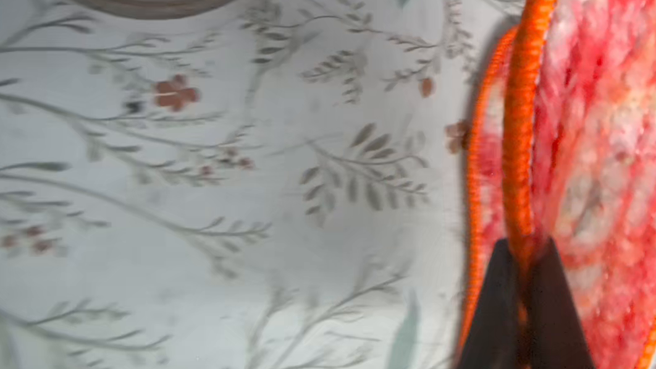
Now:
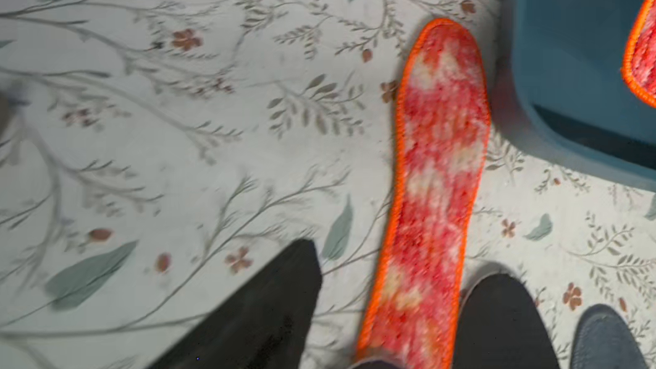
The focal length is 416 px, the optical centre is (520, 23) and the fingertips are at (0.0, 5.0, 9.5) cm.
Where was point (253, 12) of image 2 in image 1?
[269, 38]
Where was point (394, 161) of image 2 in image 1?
[468, 235]
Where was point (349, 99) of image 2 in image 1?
[407, 156]
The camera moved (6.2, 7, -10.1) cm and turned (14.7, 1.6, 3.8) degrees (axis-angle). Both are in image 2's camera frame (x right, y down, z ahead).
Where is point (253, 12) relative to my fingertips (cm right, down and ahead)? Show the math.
Same point in image 1: (269, 38)
Lens distortion: small
With the camera's turn undone = (269, 38) rotated by (-14.7, -1.6, -3.8) degrees = (245, 168)
Parallax in y = 168 - 12 = 156 px
Pixels from centre = 168 - 23 = 145 px
Depth = (focal length * move down - pixels from centre * move ahead) / parallax = (416 * 7 - 145 * (-10.1)) / 156 = (2912 - (-1464.5)) / 156 = 4376.5 / 156 = 28.1 cm
Right of the camera = (x - centre x) * depth / focal length = (253 - 520) * 28.1 / 416 = -18.0 cm
Down from the camera = (y - centre y) * depth / focal length = (12 - 23) * 28.1 / 416 = -0.7 cm
Offset = (right, down, depth) - fingertips = (-18.0, -0.7, 28.1) - (0.0, 5.0, 9.5) = (-18.0, -5.7, 18.6) cm
Between the fingers? no
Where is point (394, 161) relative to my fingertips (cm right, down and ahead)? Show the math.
Same point in image 1: (468, 235)
Lens distortion: small
With the camera's turn undone = (468, 235) rotated by (-14.7, -1.6, -3.8) degrees = (466, 399)
Parallax in y = 399 - 161 = 238 px
Pixels from centre = 399 - 23 = 376 px
Depth = (focal length * move down - pixels from centre * move ahead) / parallax = (416 * 7 - 376 * (-10.1)) / 238 = (2912 - (-3797.6)) / 238 = 6709.6 / 238 = 28.2 cm
Right of the camera ≈ -8.6 cm
Down from the camera ≈ 8.8 cm
Offset = (right, down, depth) - fingertips = (-8.6, 8.8, 28.2) - (0.0, 5.0, 9.5) = (-8.6, 3.8, 18.7) cm
Between the fingers? no
